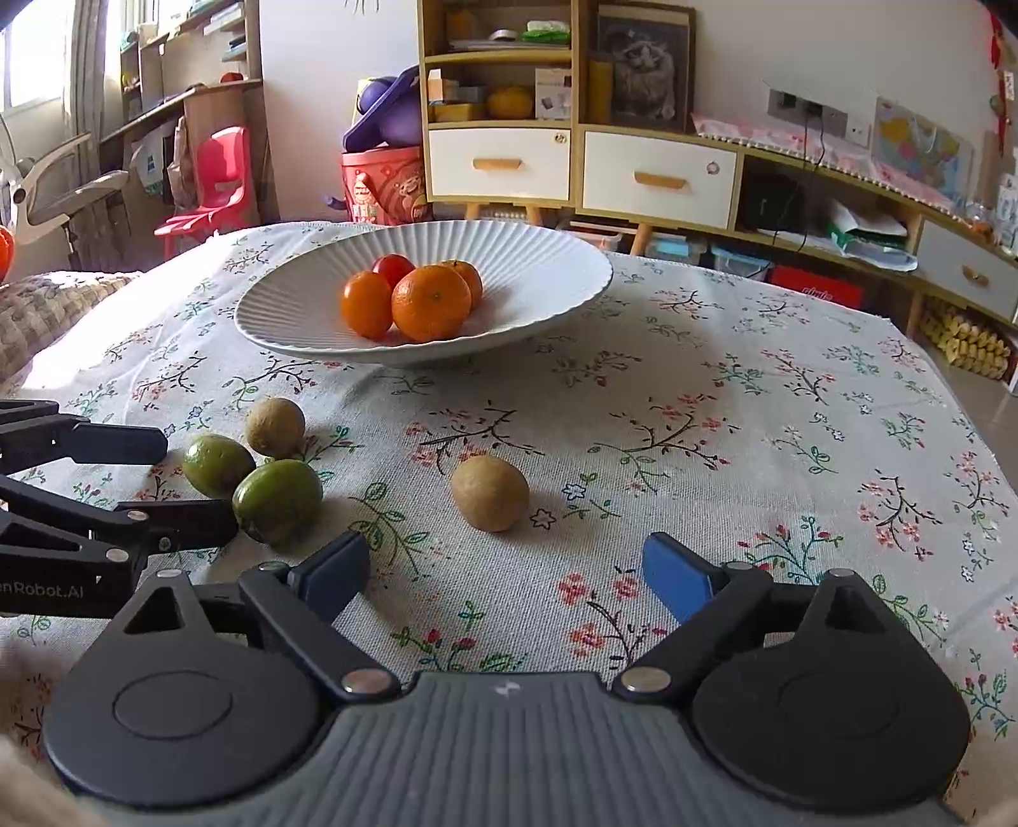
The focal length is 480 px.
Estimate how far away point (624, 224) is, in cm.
109.2
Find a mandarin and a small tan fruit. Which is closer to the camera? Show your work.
Mandarin: pixel (429, 297), depth: about 22.6 cm
Small tan fruit: pixel (489, 489), depth: about 15.0 cm
Comparison: 15.0 < 22.6
Closer: small tan fruit
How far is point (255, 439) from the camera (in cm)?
17.7
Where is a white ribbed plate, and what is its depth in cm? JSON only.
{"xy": [539, 274], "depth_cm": 27.4}
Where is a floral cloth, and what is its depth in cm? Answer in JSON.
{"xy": [775, 429], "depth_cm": 20.5}
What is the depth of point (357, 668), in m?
0.058
